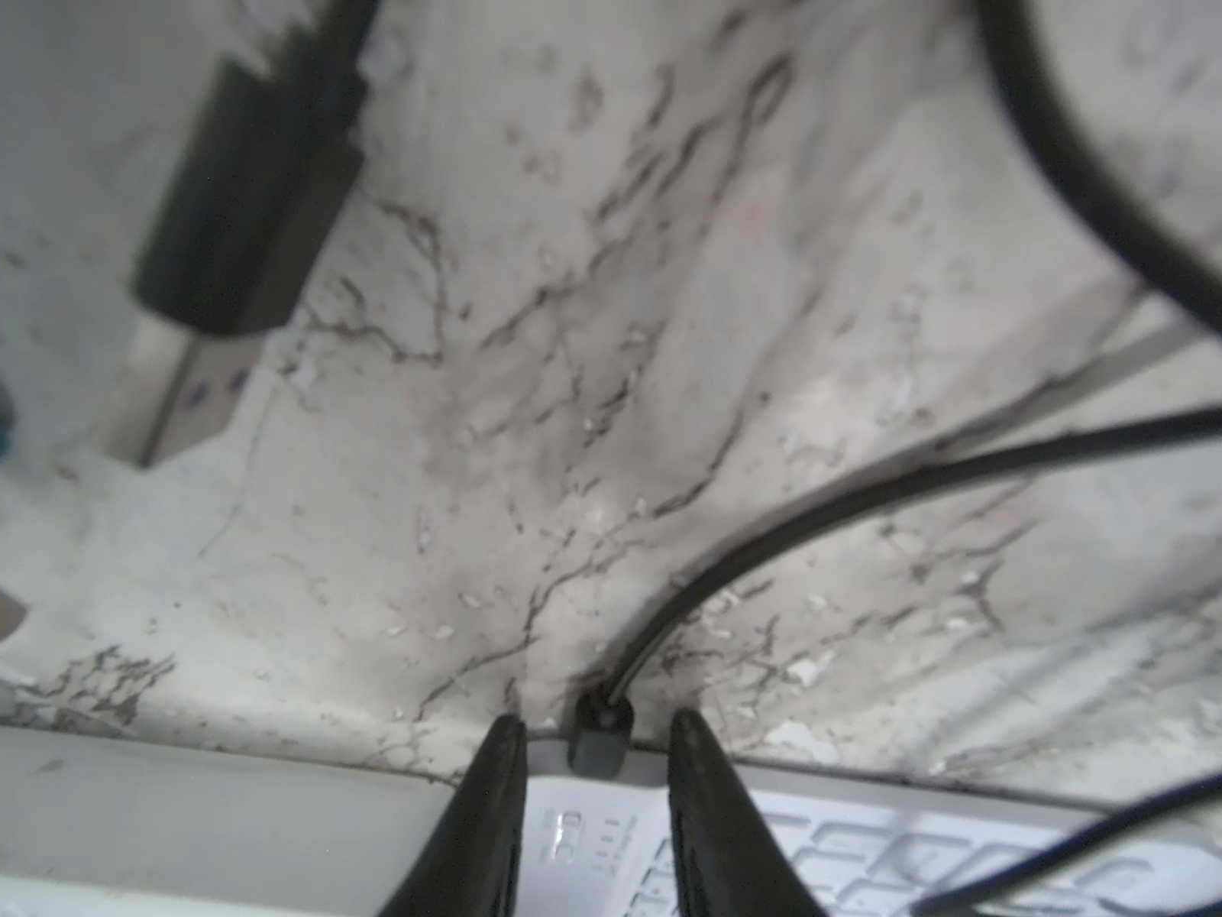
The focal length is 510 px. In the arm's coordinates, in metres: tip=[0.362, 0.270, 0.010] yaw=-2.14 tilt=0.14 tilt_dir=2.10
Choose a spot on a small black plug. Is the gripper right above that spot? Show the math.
Small black plug: pixel (599, 743)
Where the gripper would land: (587, 748)
Offset right in the image ≈ 0.002 m
Offset up in the image ≈ 0.005 m
Image right, in the arm's axes = (cos(yaw), sin(yaw)) = (cos(-2.14), sin(-2.14)) = (-0.539, -0.842)
Image up, in the arm's axes = (-sin(yaw), cos(yaw)) = (0.842, -0.539)
Move = offset right × image right + offset up × image up = 0.002 × (-0.539, -0.842) + 0.005 × (0.842, -0.539) = (0.003, -0.004) m
Target = tip + move = (0.362, 0.270) + (0.003, -0.004) = (0.365, 0.266) m
Distance to move = √(0.003² + (-0.004)²) = 0.005 m
Lined up (within 0.02 m)? 0.005 < 0.02, so yes
